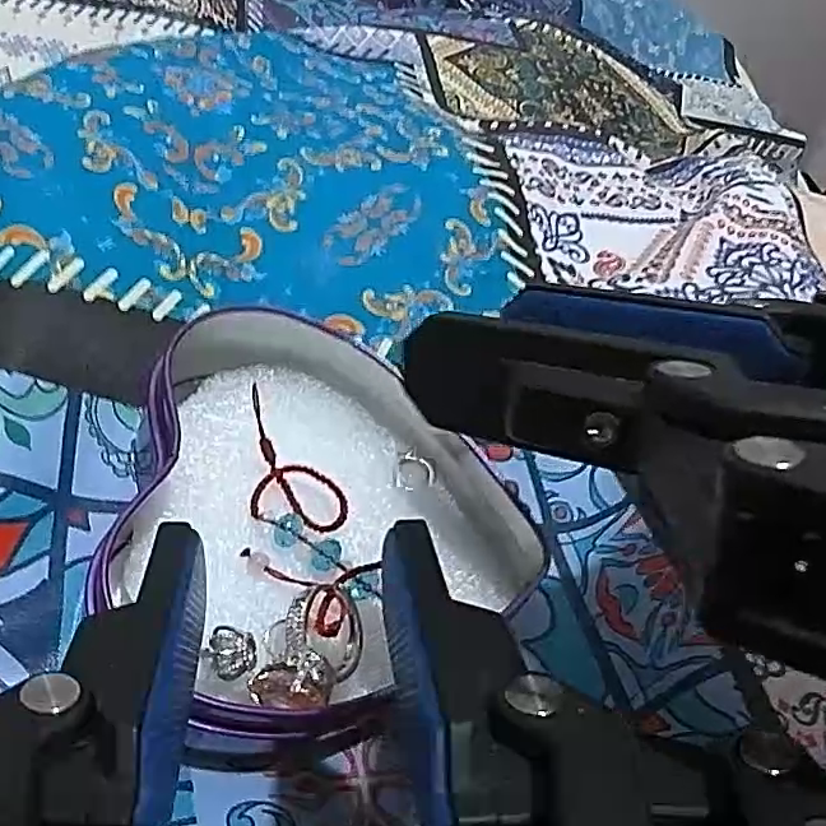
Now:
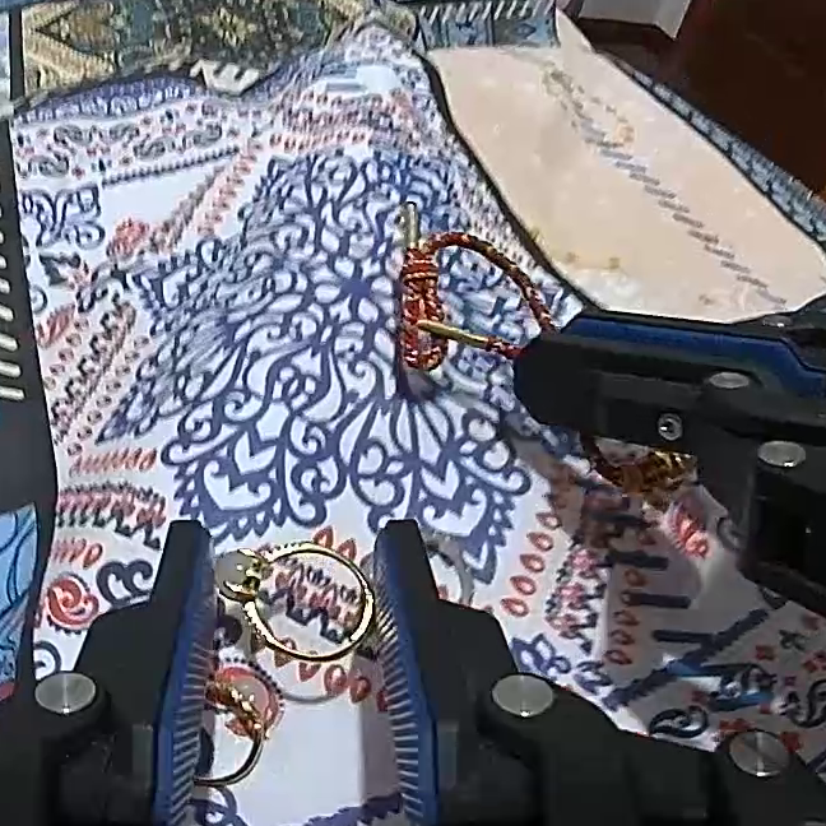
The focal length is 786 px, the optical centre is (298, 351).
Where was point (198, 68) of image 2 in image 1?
[612, 140]
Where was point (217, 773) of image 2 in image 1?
hidden
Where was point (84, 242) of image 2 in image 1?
[575, 257]
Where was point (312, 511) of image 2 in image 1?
hidden
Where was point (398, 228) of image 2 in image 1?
hidden
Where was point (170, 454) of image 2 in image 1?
hidden
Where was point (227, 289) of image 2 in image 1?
hidden
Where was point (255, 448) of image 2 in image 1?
hidden
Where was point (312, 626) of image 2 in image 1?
out of view
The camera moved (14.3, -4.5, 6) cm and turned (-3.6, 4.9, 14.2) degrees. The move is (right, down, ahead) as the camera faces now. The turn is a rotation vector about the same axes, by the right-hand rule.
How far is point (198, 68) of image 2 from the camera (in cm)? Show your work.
Match in image 1: (612, 140)
Lens distortion: too large to triangulate
Depth by eye ≈ 32.7 cm
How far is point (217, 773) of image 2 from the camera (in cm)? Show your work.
Match in image 1: hidden, so can't triangulate
Depth by eye ≈ 11.9 cm
